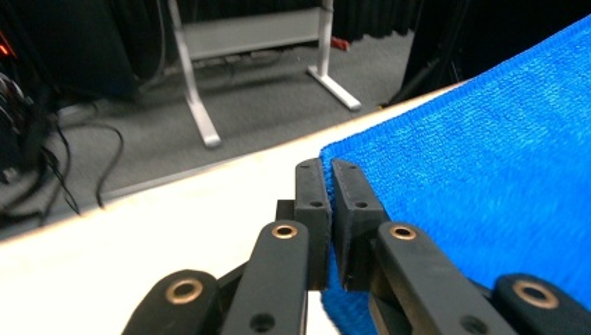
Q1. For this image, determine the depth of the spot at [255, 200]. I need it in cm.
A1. 31.2 cm

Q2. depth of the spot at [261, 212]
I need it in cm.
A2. 30.0 cm

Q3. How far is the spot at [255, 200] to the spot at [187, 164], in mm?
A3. 1033 mm

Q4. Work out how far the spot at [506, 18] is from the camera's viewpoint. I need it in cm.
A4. 111.2 cm

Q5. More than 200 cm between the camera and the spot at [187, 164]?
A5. No

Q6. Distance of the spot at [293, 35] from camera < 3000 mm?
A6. Yes

